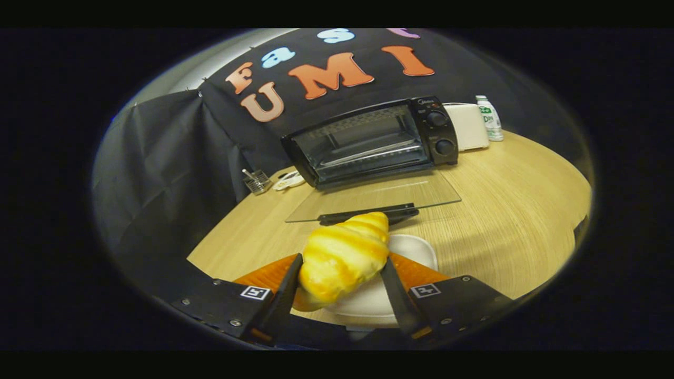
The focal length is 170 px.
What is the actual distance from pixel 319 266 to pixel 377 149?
33.2cm

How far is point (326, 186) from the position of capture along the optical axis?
42.9 cm

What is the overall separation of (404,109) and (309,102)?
701 millimetres

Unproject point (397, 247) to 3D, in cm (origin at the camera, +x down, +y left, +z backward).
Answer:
(7.7, -7.4, -20.8)

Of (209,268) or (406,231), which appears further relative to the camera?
(209,268)

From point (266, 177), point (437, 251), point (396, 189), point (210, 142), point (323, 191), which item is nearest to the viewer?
point (437, 251)

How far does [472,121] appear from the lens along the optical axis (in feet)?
0.963

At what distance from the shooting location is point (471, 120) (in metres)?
0.293

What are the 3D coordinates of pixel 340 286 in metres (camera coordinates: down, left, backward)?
(0.073, 0.000, -0.108)

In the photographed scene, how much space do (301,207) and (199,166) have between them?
95.4cm

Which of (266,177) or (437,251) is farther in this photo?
(266,177)

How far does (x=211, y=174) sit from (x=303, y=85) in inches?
34.12

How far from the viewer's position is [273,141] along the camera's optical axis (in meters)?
0.998

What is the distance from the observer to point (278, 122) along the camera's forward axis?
2.931 feet

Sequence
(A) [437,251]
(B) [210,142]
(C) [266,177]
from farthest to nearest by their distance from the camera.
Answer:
(B) [210,142] > (C) [266,177] > (A) [437,251]

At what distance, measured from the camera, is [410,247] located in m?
0.201

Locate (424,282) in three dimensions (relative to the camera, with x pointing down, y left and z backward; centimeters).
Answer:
(6.0, -5.0, -8.3)

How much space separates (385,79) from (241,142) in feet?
3.374

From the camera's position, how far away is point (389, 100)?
0.696 m

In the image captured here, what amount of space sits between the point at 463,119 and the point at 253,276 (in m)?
0.498

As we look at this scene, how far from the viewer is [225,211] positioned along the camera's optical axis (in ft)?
3.309

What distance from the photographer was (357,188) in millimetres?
405

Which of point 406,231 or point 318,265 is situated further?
point 406,231
